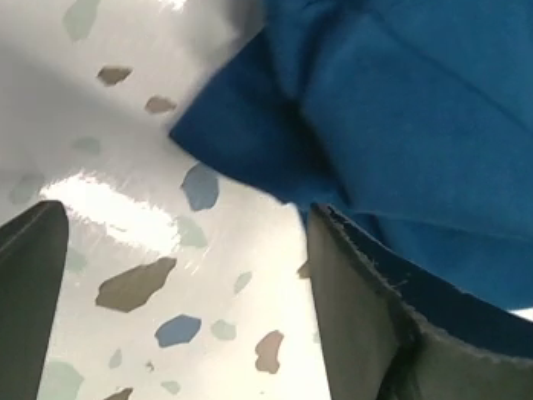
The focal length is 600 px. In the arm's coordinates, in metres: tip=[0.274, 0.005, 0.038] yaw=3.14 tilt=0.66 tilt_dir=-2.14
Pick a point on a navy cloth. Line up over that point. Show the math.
Navy cloth: pixel (468, 74)
Where the gripper would land: (148, 171)
Offset right in the image ≈ 0.115 m
Offset up in the image ≈ 0.021 m
Image right, in the arm's axes = (cos(yaw), sin(yaw)) = (cos(3.14), sin(3.14)) = (-1.000, 0.002)
Image up, in the arm's axes = (-sin(yaw), cos(yaw)) = (-0.002, -1.000)
Move = offset right * image right + offset up * image up = 0.115 * (-1.000, 0.002) + 0.021 * (-0.002, -1.000) = (-0.115, -0.021) m
New position = tip + move = (0.274, 0.005) + (-0.115, -0.021) = (0.159, -0.016) m
Length of the move = sqrt((-0.115)^2 + (-0.021)^2) = 0.117 m
Already lined up (within 0.02 m)? 0.117 >= 0.02, so no
